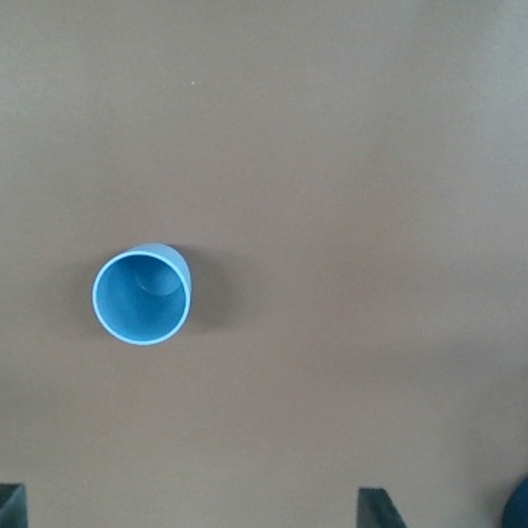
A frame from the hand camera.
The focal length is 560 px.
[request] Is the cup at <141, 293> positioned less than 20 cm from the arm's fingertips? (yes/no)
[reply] No.
